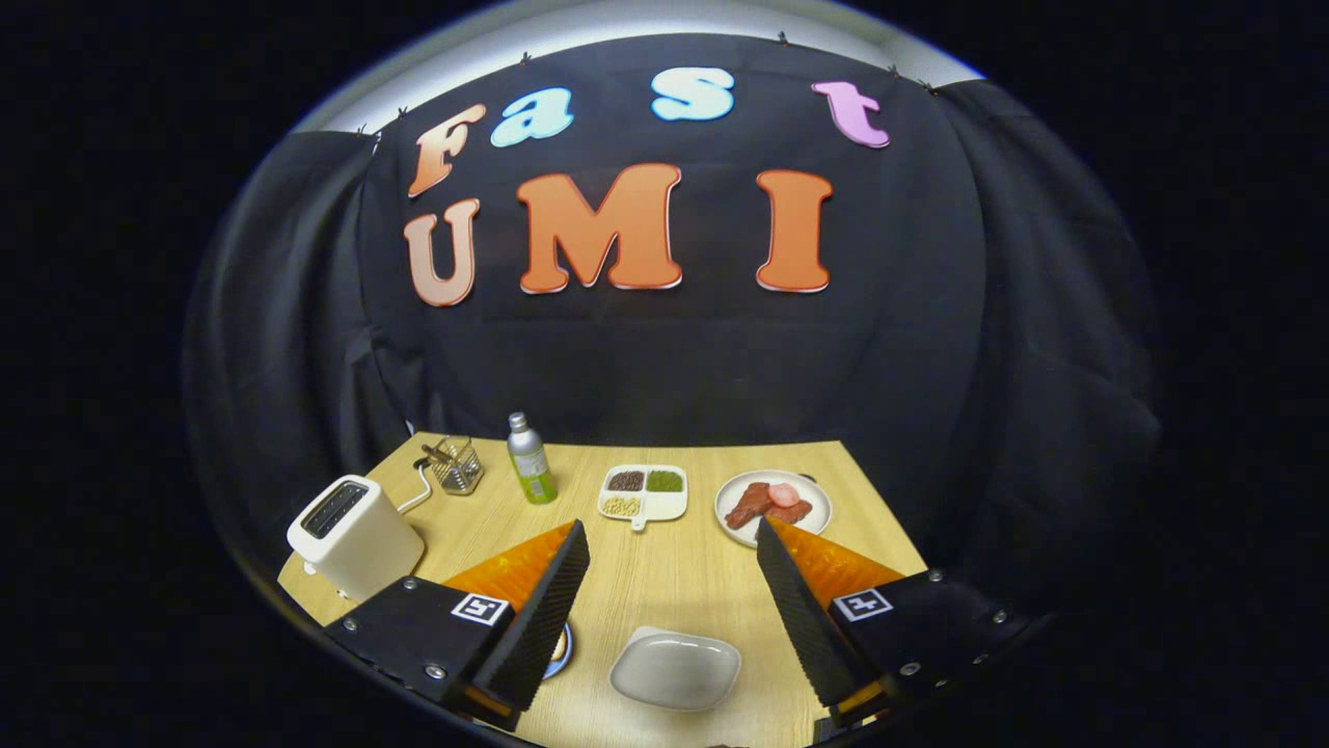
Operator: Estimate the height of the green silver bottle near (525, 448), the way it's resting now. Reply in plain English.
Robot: As it sits, the green silver bottle near (525, 448) is 0.176 m tall.
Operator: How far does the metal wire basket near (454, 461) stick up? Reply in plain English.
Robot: The metal wire basket near (454, 461) stands 0.124 m high.
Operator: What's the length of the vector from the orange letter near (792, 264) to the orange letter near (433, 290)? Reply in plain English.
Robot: distance from the orange letter near (792, 264) to the orange letter near (433, 290) is roughly 0.877 m
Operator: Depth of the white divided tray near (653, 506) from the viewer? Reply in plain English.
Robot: The white divided tray near (653, 506) lies at roughly 0.535 m from the camera.
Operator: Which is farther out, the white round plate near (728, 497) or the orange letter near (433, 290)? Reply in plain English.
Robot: For the white round plate near (728, 497) versus the orange letter near (433, 290), the deeper object is the orange letter.
